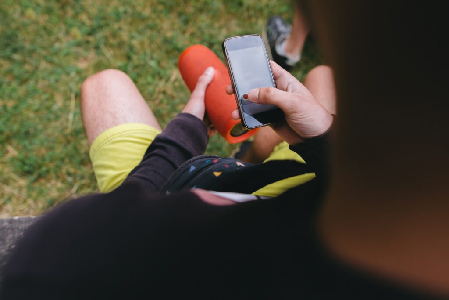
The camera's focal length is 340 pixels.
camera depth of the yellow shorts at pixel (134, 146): 595 millimeters.
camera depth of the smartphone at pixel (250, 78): 500 millimeters.
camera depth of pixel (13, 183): 790 millimeters.
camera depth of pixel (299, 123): 451 millimeters.
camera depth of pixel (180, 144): 555 millimeters.
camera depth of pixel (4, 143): 807 millimeters.
